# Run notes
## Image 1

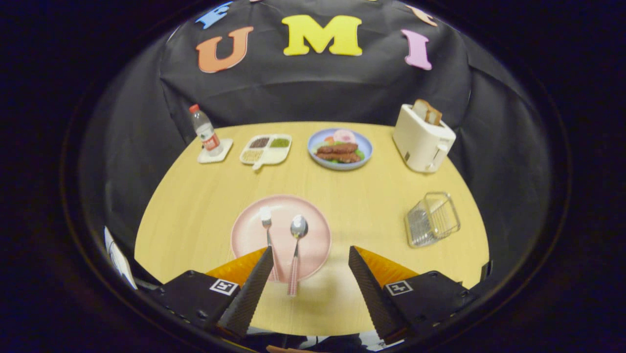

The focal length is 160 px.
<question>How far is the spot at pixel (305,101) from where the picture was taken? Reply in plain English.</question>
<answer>Estimated at 62.2 centimetres.</answer>
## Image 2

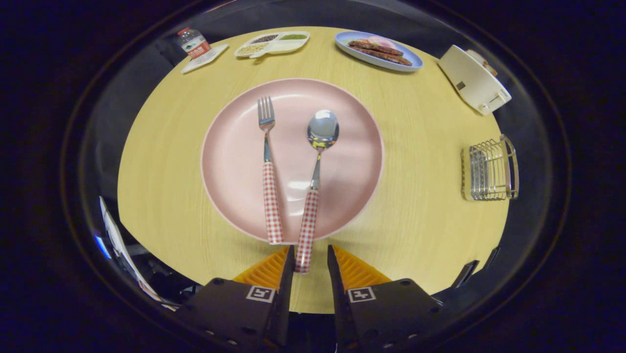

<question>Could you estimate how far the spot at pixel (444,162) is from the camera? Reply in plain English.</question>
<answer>I'd estimate 18.4 centimetres.</answer>
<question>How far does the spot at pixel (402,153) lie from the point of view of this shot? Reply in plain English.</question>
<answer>18.4 centimetres from the camera.</answer>
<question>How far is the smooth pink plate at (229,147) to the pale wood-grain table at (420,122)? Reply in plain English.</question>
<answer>Just about 27.7 centimetres.</answer>
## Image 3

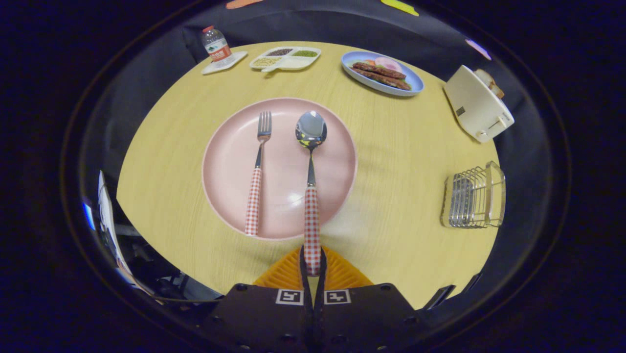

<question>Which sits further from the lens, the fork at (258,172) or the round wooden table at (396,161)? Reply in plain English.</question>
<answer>Probably the round wooden table.</answer>
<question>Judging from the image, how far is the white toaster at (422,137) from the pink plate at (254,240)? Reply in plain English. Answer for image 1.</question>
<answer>My estimate is 49.6 centimetres.</answer>
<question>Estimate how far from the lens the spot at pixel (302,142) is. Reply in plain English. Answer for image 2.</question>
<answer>The spot at pixel (302,142) sits about 17.6 centimetres away.</answer>
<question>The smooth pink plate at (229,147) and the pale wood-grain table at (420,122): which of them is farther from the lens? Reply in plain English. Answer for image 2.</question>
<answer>Looks like the pale wood-grain table.</answer>
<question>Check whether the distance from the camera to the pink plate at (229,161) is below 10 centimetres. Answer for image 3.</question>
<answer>no</answer>
